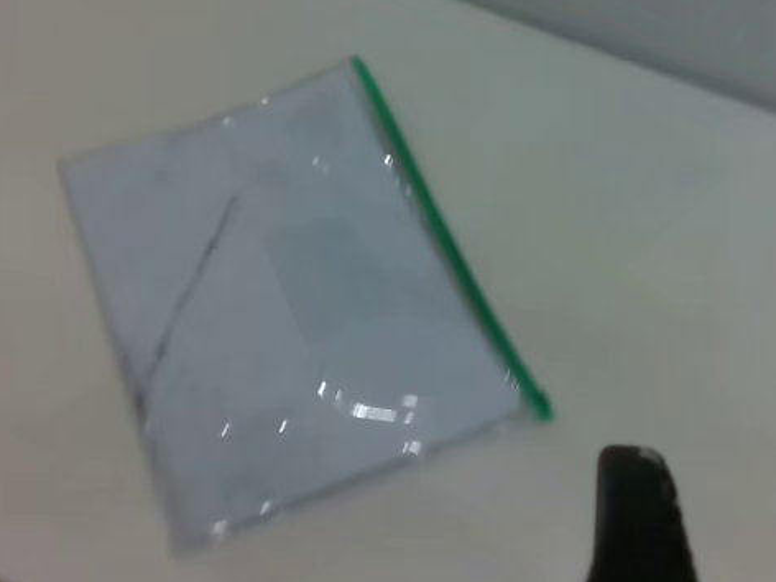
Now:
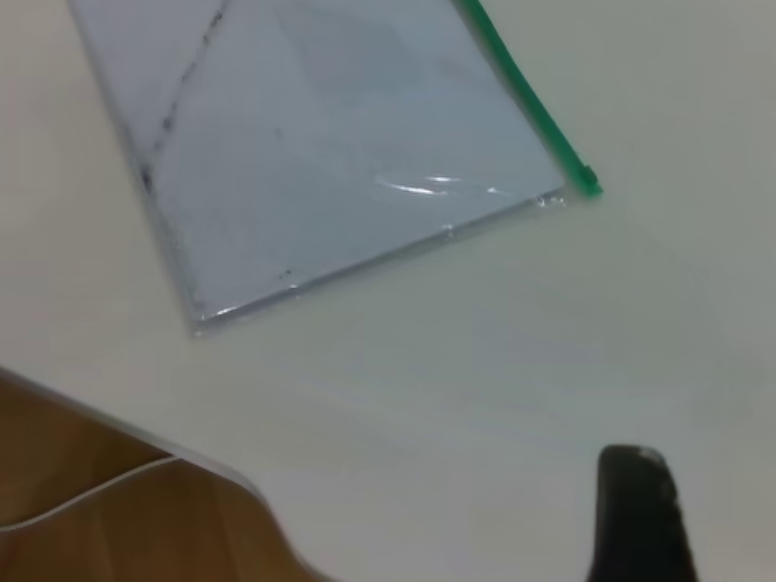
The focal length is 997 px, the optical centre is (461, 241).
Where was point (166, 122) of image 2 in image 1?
[160, 349]
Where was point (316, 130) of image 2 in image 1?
[296, 356]
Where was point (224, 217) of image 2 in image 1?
[209, 442]
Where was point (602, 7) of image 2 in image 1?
[557, 238]
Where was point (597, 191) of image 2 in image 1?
[550, 414]
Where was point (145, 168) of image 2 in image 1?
[140, 394]
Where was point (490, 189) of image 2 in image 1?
[450, 414]
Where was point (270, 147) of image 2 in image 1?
[254, 372]
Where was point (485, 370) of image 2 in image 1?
out of view
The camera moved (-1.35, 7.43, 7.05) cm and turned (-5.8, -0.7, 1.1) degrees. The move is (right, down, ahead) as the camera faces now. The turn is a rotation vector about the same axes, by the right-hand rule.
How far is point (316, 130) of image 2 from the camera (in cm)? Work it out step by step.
Match in image 1: (296, 356)
Lens distortion: small
Corrected for the turn = (296, 356) rotated by (5.8, 0.7, -1.1) degrees = (311, 257)
Disparity in y = 257 - 130 = 127 px
Pixels from centre = 257 - 241 = 16 px
Depth = (focal length * move down - pixels from centre * move ahead) / disparity = (997 * 7.43 - 16 * 7.05) / 127 = (7407.71 - 112.8) / 127 = 7294.91 / 127 = 57.4 cm
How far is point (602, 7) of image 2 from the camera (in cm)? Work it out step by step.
Match in image 1: (557, 238)
Lens distortion: small
Corrected for the turn = (557, 238) rotated by (5.8, 0.7, -1.1) degrees = (569, 135)
Disparity in y = 135 - 7 = 128 px
Pixels from centre = 135 - 241 = -106 px
Depth = (focal length * move down - pixels from centre * move ahead) / disparity = (997 * 7.43 - (-106) * 7.05) / 128 = (7407.71 - (-747.3)) / 128 = 8155.01 / 128 = 63.7 cm
